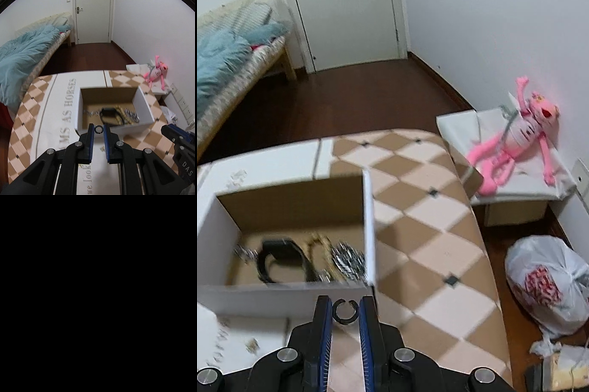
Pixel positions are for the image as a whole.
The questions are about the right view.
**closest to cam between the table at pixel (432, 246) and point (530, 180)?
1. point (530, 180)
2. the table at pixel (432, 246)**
2.

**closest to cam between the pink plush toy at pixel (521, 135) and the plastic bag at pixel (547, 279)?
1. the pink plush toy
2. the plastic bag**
2.

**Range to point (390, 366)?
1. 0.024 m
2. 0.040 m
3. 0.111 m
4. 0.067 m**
4.

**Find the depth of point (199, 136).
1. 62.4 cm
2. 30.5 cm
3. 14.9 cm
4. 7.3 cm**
1.

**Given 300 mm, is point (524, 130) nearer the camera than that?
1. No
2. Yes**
1.

